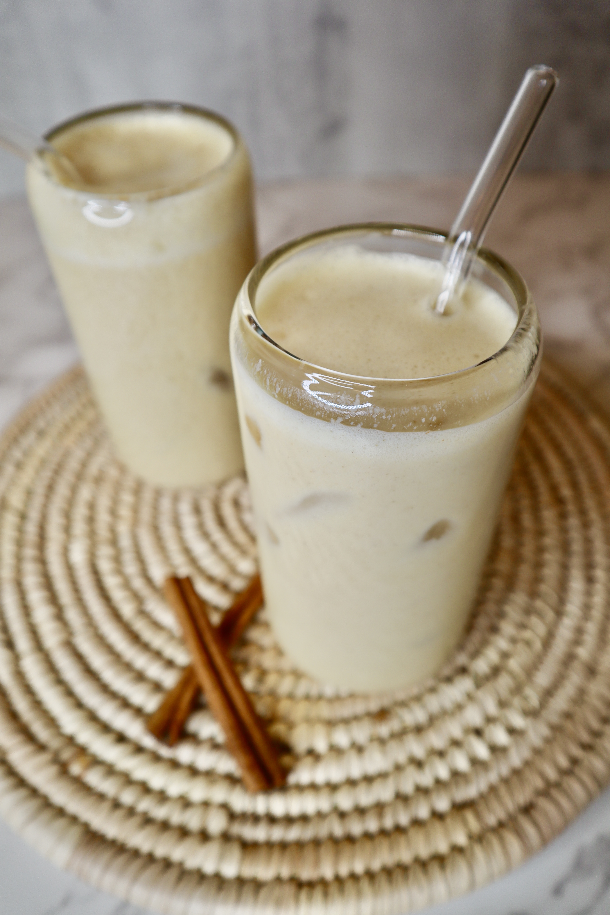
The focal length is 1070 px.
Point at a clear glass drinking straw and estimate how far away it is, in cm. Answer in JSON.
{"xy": [493, 179], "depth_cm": 27.3}
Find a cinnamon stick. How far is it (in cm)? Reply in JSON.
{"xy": [225, 690], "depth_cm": 31.3}
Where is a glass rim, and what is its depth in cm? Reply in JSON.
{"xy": [389, 230], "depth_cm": 28.8}
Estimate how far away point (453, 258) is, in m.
0.277
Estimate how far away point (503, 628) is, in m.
0.335
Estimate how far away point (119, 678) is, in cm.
32.4
